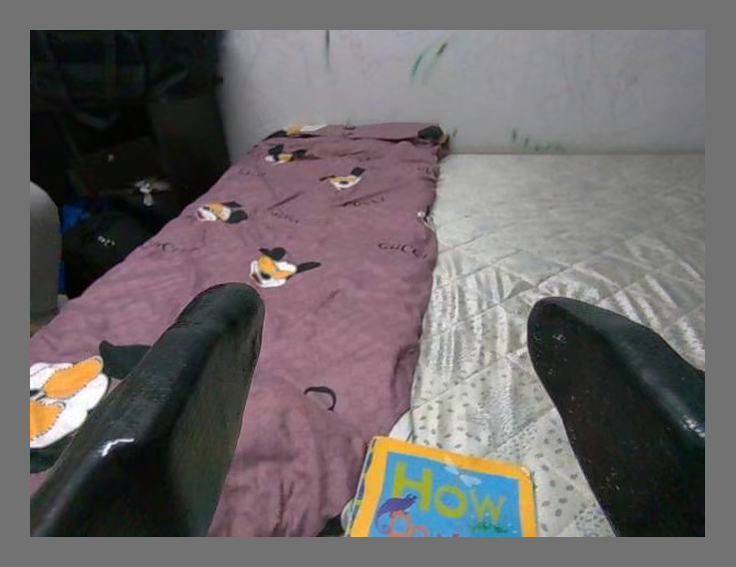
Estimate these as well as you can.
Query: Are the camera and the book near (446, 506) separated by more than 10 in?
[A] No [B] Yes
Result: B
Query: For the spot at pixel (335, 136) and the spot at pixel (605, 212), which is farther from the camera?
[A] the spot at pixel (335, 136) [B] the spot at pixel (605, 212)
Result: A
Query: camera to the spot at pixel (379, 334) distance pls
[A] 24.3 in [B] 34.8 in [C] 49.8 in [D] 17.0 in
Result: A
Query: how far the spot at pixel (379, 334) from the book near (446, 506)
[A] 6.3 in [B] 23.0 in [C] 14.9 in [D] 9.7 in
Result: D
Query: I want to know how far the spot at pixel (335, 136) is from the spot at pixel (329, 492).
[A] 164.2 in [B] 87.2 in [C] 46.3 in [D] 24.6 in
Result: C
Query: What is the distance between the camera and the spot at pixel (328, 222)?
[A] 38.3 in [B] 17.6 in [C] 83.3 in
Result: A
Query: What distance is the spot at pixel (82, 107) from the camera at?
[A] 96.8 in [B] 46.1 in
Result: B
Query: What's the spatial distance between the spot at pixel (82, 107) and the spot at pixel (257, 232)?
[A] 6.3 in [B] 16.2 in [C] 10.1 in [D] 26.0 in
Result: D
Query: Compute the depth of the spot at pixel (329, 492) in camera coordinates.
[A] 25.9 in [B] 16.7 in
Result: B
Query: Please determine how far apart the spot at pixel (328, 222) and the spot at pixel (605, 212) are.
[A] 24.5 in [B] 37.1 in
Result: A
